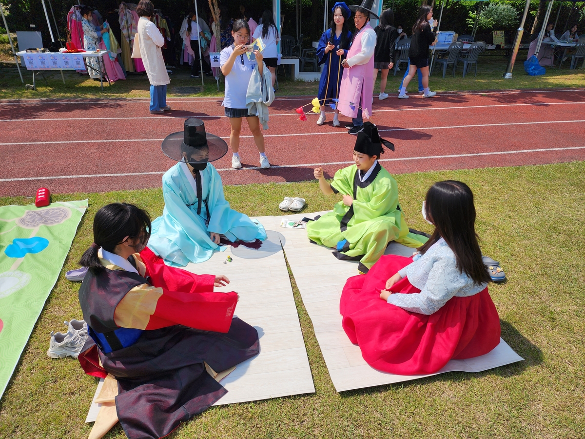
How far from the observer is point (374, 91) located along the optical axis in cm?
1145

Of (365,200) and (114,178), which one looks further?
(114,178)

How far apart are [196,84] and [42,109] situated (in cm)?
440

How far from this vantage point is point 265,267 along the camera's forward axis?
14.0 ft

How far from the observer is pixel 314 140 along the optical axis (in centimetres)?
806

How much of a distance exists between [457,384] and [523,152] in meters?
6.13

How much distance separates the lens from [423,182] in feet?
20.4

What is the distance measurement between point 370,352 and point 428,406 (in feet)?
1.76

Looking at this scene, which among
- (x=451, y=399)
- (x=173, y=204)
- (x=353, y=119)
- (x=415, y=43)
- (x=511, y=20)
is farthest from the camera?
(x=511, y=20)

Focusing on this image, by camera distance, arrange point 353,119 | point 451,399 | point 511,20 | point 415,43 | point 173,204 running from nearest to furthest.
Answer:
point 451,399 < point 173,204 < point 353,119 < point 415,43 < point 511,20

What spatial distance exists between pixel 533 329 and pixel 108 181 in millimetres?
5956

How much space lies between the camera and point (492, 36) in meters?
18.4

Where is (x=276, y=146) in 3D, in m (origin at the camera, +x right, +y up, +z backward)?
(-0.32, 1.46, -7.79)

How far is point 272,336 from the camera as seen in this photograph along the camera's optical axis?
3.39 m

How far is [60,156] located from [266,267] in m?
5.07

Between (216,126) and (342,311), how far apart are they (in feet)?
21.0

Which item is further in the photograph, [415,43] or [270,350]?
[415,43]

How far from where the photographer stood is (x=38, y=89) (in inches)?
430

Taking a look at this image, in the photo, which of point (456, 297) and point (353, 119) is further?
point (353, 119)

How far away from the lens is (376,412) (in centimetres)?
279

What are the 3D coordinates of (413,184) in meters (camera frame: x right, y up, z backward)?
(1.90, 0.55, -6.16)

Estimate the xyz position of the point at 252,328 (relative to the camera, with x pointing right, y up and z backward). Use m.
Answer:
(-0.34, -0.94, -3.39)

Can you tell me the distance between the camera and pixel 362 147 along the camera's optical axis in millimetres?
3990
